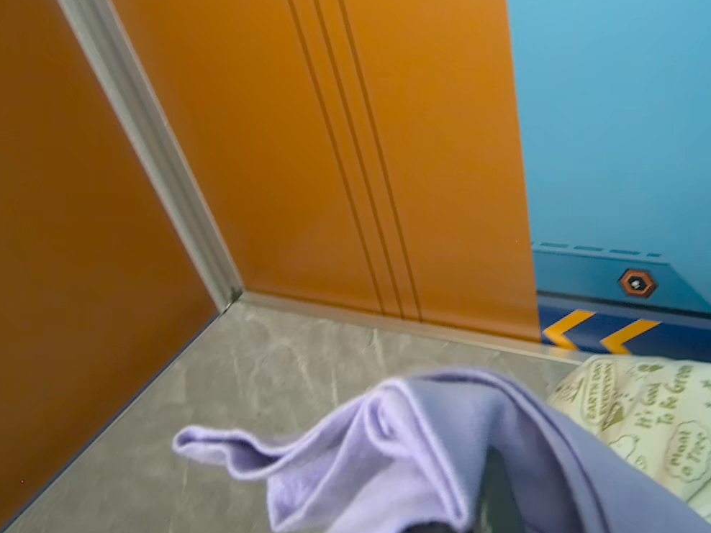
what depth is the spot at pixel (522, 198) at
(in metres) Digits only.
0.579
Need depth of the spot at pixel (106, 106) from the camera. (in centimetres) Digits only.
81.6
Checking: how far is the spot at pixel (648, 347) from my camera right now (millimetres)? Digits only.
607
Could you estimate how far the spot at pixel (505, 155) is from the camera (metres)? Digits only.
0.557
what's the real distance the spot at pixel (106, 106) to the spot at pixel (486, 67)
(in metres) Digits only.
0.600
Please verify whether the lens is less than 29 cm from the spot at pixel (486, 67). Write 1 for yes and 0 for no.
0
